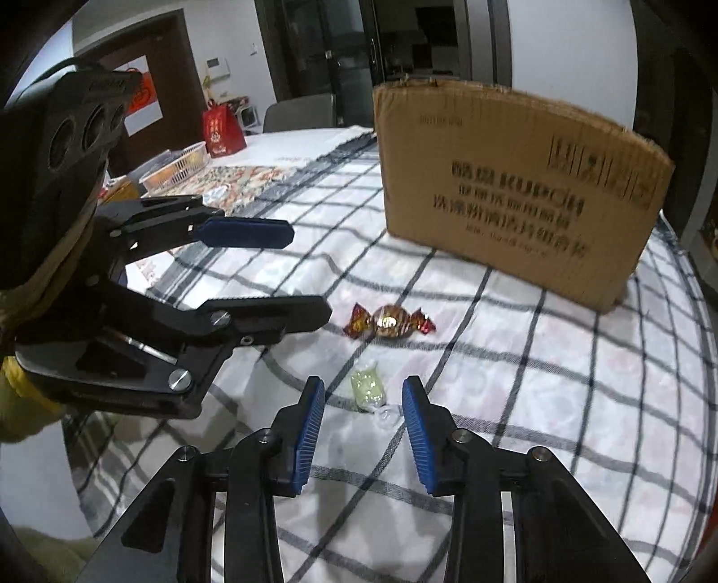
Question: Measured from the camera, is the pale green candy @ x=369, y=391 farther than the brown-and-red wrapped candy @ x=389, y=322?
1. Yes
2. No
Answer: 2. No

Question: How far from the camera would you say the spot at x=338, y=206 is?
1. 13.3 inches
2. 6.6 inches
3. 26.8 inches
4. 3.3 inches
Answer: 1. 13.3 inches

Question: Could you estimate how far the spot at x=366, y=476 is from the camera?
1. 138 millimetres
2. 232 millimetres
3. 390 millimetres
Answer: 1. 138 millimetres

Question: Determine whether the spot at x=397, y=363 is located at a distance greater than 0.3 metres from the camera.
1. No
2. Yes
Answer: 1. No

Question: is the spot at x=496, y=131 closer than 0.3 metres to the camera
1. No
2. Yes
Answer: 2. Yes

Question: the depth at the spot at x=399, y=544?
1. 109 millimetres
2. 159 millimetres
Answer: 1. 109 millimetres

